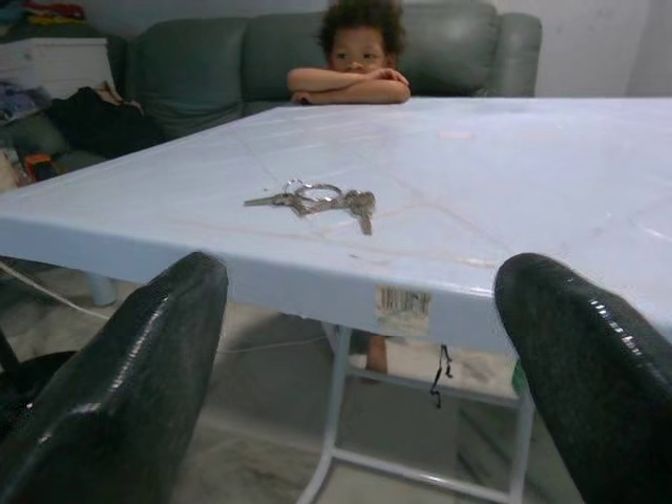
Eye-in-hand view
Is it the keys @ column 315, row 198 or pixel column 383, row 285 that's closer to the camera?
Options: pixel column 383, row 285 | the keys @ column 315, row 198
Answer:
pixel column 383, row 285
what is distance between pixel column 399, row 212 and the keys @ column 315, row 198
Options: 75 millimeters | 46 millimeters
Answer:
75 millimeters
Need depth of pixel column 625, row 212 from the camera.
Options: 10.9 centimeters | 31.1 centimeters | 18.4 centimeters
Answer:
31.1 centimeters
